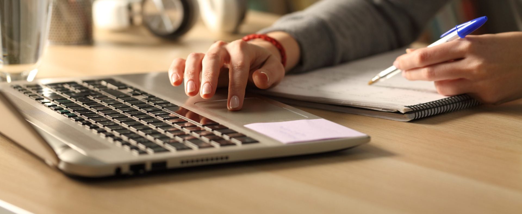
depth at the laptop keyboard:
655 millimeters
nearer to lens (the pink sticky note / the blue pen cap):
The pink sticky note
the blue ballpoint pen at <444, 38> range from camera:
795 millimeters
3D dist the blue ballpoint pen at <444, 38> to the blue pen cap at <467, 27>:
36 millimeters
depth to the spiral notebook:
782 millimeters
point <373, 36> vs the red beaded bracelet farther:
Point <373, 36>
